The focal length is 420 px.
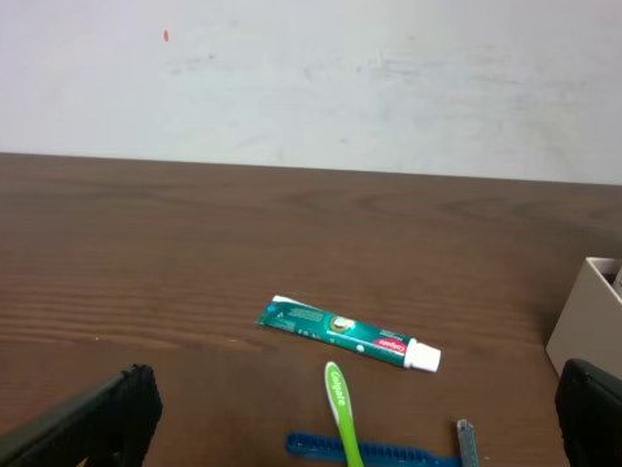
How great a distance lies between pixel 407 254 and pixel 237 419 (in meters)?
0.240

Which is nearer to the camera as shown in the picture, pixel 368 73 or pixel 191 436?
pixel 191 436

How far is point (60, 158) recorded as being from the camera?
61.4cm

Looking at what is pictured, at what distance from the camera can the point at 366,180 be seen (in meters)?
0.585

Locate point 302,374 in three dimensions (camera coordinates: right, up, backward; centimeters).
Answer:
(-0.5, -10.1, -30.3)

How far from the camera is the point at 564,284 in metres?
0.397

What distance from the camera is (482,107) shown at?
1.829 feet

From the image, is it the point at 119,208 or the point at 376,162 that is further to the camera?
the point at 376,162

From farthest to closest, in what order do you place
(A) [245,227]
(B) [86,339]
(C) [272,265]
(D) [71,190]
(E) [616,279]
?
(D) [71,190] > (A) [245,227] > (C) [272,265] > (B) [86,339] > (E) [616,279]

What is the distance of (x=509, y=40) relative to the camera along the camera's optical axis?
51.2cm

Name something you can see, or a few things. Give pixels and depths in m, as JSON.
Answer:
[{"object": "toothpaste", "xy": [347, 332], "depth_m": 0.316}]

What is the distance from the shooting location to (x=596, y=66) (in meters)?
0.522

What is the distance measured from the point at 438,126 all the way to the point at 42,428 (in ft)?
1.903

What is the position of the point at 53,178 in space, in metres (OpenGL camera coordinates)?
(-0.326, 0.070, -0.562)

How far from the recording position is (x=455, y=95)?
0.551 m

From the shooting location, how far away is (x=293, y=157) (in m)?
0.611

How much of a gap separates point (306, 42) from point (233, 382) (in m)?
0.417

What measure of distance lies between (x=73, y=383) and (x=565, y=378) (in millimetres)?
307
